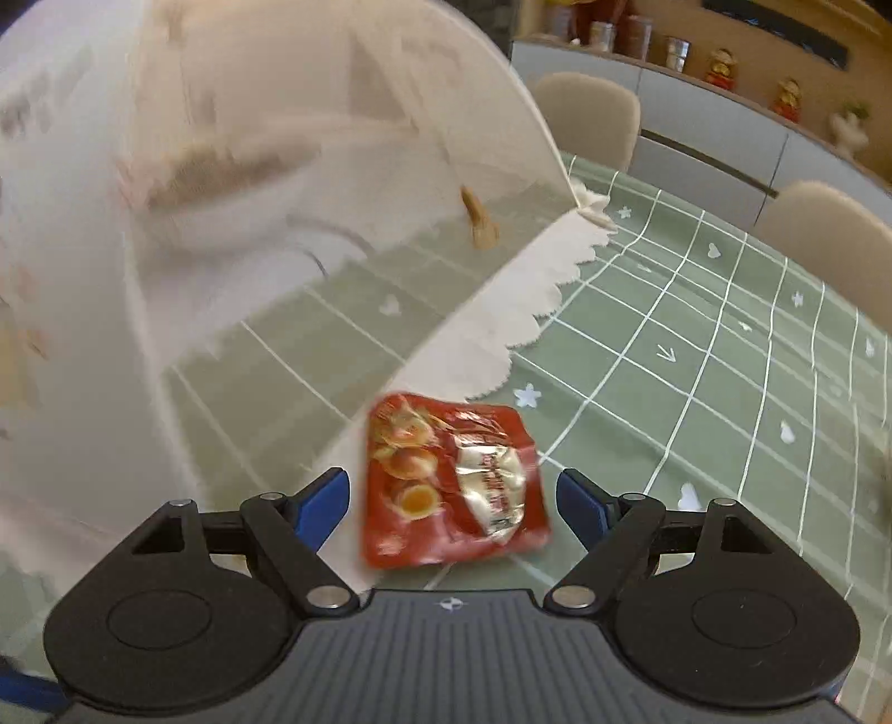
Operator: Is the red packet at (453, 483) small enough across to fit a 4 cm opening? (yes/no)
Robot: No
